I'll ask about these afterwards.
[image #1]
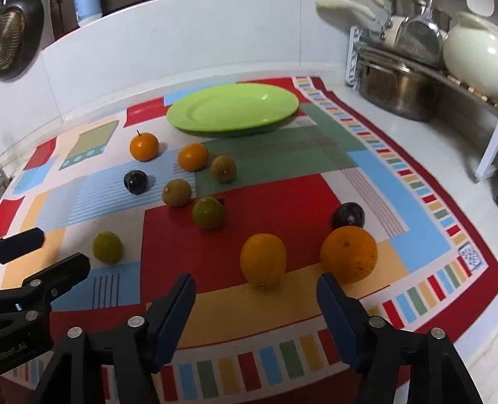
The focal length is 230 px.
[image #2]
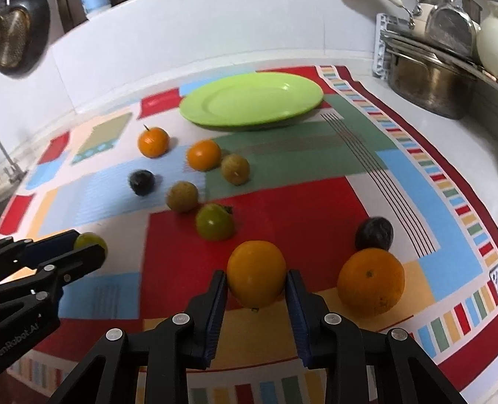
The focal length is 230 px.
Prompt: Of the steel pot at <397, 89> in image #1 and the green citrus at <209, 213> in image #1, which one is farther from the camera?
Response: the steel pot

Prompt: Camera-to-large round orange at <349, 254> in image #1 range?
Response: 0.130 meters

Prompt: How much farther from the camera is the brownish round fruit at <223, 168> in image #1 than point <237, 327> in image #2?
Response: 0.092 meters

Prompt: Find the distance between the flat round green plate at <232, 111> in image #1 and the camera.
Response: 0.358 meters

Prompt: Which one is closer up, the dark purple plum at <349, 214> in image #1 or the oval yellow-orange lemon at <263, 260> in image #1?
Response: the oval yellow-orange lemon

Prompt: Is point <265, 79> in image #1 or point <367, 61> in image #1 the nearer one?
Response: point <367, 61> in image #1

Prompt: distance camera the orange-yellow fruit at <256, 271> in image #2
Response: 0.100 meters

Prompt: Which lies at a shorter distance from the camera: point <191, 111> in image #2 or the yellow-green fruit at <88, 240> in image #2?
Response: the yellow-green fruit at <88, 240> in image #2

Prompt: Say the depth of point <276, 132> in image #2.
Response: 0.264 meters

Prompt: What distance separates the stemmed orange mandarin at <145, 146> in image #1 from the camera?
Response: 0.259 meters

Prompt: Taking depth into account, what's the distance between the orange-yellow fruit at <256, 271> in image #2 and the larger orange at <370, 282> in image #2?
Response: 0.061 meters

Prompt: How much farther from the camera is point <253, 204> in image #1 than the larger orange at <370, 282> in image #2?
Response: 0.107 meters

